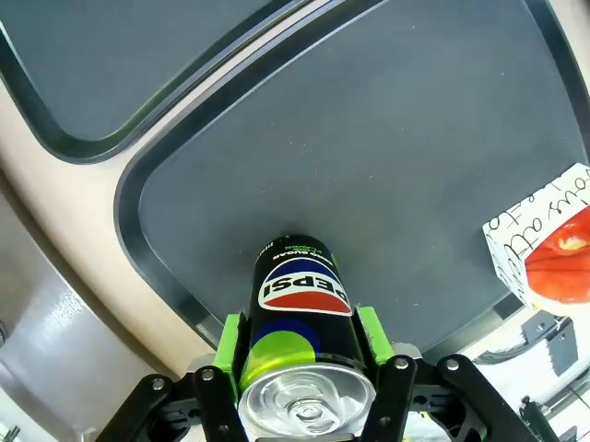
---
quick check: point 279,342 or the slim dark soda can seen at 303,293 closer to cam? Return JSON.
{"result": "point 279,342"}

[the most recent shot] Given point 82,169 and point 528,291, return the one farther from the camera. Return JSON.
{"result": "point 82,169"}

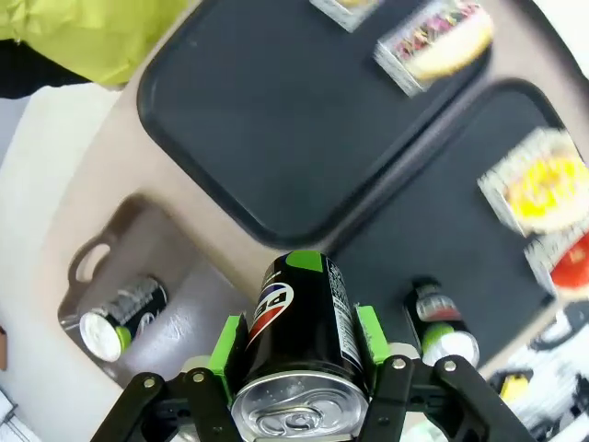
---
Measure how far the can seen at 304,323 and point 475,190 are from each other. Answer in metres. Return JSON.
{"result_m": 0.275}

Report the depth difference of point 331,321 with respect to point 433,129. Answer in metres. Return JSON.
{"result_m": -0.169}

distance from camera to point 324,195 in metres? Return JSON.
{"result_m": 0.340}

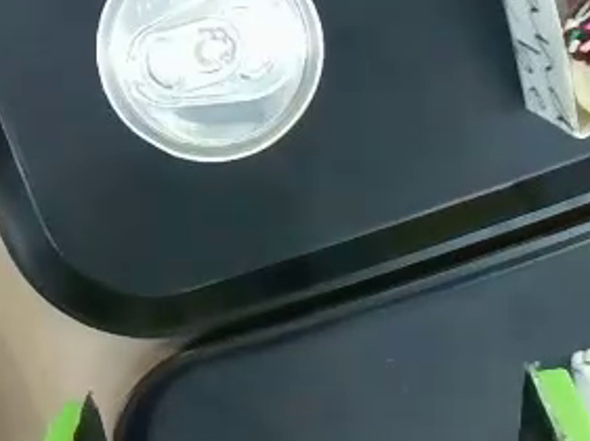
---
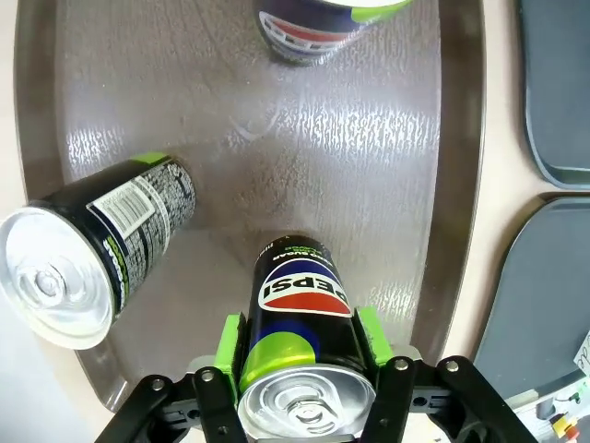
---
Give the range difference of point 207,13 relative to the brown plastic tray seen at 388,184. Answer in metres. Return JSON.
{"result_m": -0.042}

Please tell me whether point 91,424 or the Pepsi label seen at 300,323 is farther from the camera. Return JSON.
{"result": "point 91,424"}

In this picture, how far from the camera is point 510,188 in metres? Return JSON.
{"result_m": 0.213}

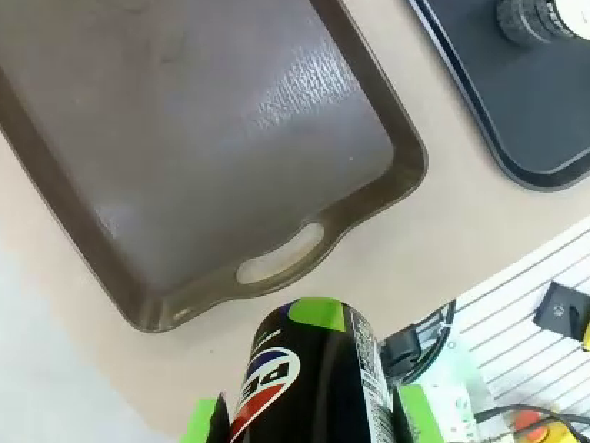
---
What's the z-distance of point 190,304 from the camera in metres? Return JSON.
{"result_m": 0.438}

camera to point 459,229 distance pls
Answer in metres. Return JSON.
{"result_m": 0.430}

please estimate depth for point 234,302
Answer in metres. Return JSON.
{"result_m": 0.451}

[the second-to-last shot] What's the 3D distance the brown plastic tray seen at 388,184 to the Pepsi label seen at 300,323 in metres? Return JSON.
{"result_m": 0.115}

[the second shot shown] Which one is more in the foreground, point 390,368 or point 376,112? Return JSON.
{"result": "point 390,368"}

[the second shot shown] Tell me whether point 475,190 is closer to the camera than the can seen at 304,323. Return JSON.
{"result": false}

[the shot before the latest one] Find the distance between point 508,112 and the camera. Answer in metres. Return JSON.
{"result_m": 0.193}

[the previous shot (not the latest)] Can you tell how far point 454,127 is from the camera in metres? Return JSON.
{"result_m": 0.189}

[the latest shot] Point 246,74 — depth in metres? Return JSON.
{"result_m": 0.398}

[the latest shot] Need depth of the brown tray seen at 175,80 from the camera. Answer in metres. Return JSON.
{"result_m": 0.400}

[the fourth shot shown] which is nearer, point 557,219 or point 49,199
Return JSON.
{"result": "point 49,199"}

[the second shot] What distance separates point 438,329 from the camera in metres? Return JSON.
{"result_m": 0.257}

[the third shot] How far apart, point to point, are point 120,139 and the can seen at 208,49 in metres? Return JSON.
{"result_m": 0.050}

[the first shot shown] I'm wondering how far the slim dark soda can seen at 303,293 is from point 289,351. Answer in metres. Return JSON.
{"result_m": 0.037}

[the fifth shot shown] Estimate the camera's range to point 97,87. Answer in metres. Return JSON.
{"result_m": 0.401}

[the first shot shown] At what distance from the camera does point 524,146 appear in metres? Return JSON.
{"result_m": 0.191}

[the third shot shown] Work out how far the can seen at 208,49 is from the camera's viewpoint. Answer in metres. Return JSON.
{"result_m": 0.279}

